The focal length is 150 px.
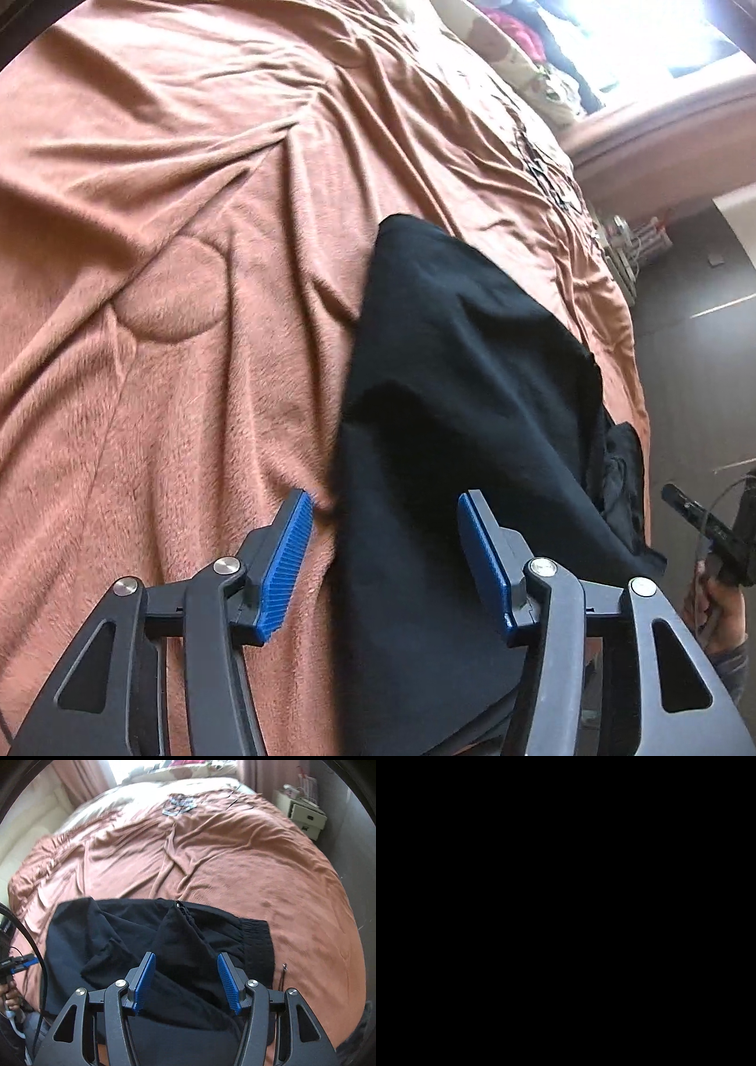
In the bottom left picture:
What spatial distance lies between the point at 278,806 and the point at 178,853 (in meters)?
1.316

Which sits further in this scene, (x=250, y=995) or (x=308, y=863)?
(x=308, y=863)

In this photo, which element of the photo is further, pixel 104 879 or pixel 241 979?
pixel 104 879

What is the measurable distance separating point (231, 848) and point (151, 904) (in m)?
0.242

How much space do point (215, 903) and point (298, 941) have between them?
165 mm

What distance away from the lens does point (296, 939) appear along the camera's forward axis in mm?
202

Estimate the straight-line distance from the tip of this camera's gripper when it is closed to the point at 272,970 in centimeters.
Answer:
13.0

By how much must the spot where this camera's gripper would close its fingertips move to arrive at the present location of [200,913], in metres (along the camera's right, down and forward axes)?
(0.018, -0.045, 0.084)

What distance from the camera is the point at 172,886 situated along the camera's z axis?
0.299m

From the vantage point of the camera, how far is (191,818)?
15.04 inches

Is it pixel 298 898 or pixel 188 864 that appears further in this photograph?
pixel 188 864

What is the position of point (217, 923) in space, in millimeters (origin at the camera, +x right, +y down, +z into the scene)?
(44, 6, 210)

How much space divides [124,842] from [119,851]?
0.034 meters

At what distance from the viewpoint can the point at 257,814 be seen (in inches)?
13.44

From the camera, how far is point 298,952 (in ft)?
0.628

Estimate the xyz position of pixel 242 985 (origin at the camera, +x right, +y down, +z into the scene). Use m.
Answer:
(0.031, 0.037, 0.073)

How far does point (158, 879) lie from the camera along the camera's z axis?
31.2 centimetres

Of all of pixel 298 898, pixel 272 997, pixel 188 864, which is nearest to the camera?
pixel 272 997

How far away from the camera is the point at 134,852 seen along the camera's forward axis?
0.391 m

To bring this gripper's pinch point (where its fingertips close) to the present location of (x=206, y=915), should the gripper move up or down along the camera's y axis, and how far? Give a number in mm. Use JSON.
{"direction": "up", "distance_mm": 42}

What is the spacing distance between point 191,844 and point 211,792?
1.638 ft

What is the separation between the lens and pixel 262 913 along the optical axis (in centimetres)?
23.8

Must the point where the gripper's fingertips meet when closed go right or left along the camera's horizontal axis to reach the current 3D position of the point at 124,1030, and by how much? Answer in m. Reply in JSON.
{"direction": "left", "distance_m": 0.027}

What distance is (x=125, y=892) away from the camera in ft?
1.024

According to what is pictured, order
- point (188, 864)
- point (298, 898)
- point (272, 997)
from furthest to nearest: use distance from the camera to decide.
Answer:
point (188, 864) > point (298, 898) > point (272, 997)

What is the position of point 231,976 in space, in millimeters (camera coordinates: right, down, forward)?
(27, 35, 83)

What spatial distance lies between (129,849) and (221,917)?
0.368m
